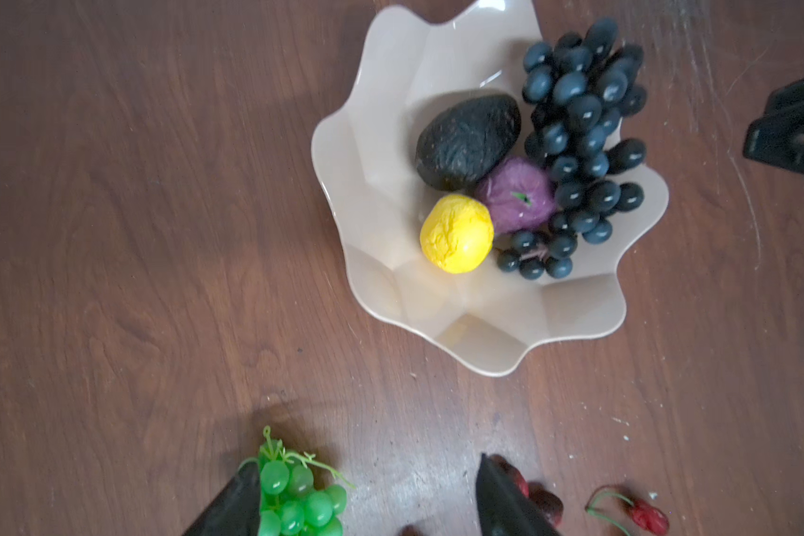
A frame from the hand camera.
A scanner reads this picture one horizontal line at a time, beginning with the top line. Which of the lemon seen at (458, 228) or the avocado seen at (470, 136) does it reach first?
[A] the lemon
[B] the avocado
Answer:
B
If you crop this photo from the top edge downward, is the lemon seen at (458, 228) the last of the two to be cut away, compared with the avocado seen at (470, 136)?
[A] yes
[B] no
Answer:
A
